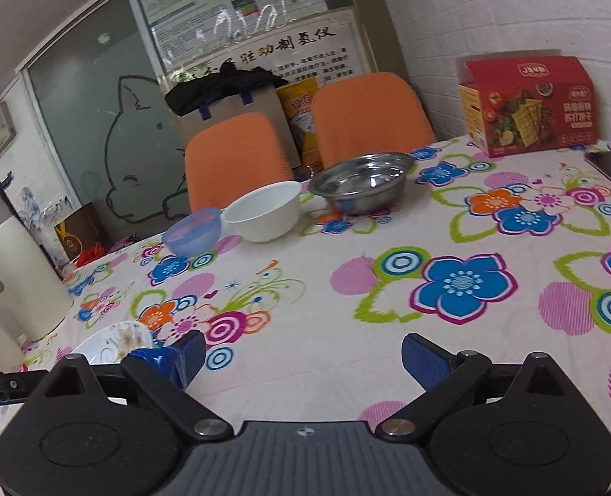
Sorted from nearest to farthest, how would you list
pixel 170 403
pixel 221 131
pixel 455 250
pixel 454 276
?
pixel 170 403
pixel 454 276
pixel 455 250
pixel 221 131

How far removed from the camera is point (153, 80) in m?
1.284

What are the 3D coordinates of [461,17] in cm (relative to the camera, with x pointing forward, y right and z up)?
(63.8, 42.8, 64.3)

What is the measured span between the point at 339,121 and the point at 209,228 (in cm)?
67.7

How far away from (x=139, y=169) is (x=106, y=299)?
130.1 cm

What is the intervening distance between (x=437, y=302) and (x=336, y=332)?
0.083m

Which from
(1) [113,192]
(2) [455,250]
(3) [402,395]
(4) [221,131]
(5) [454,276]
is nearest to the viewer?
(3) [402,395]

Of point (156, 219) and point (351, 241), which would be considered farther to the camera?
point (156, 219)

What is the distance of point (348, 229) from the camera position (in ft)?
1.251

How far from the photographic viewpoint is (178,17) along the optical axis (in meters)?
1.111

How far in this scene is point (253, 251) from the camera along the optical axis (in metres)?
0.417

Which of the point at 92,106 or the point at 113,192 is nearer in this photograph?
the point at 92,106

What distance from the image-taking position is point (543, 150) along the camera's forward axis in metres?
0.395

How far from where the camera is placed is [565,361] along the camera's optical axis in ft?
0.468

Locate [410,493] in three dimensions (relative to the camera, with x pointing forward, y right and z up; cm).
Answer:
(3.7, 1.6, -3.8)

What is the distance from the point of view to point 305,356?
9.18 inches

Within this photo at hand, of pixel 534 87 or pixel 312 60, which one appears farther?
pixel 312 60

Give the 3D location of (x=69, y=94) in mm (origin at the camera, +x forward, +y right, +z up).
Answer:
(1259, -1298, 859)

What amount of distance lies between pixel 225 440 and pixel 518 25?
0.795 meters

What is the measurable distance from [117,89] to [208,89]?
61.0 centimetres

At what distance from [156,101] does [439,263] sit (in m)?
1.556

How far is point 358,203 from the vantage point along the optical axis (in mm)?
378

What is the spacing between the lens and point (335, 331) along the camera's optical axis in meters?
0.246
